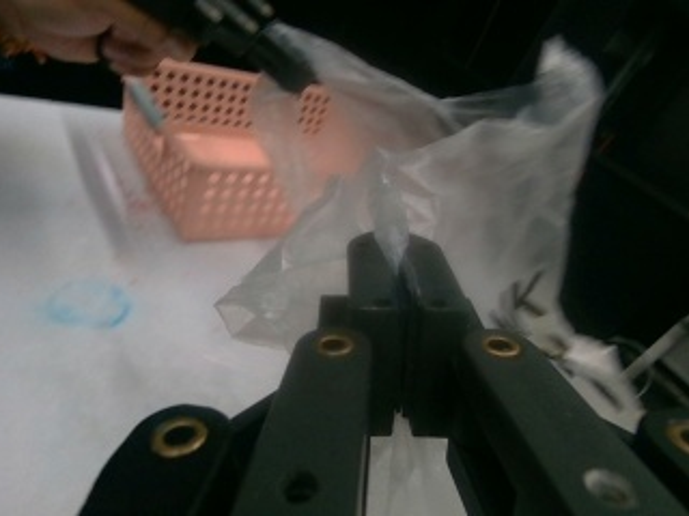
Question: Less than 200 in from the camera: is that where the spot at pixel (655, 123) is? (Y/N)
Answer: Y.

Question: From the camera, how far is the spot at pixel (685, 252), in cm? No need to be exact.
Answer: Roughly 147 cm from the viewpoint.

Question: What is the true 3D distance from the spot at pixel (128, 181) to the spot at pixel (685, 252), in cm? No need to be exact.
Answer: I get 166 cm.

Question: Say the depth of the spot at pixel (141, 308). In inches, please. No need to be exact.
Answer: 13 in, roughly.

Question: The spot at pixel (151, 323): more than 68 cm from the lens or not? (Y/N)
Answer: N.

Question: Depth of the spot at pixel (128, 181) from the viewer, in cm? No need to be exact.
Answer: 44 cm from the camera.

